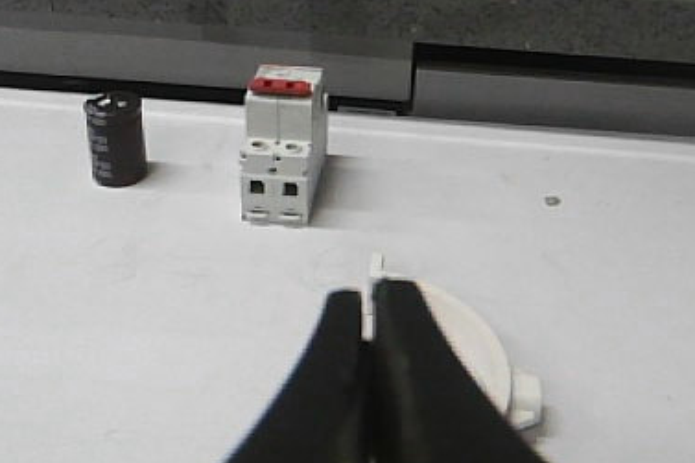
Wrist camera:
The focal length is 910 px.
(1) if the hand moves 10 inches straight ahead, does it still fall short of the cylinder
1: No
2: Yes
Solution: 2
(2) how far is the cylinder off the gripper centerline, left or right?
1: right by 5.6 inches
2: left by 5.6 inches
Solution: 2
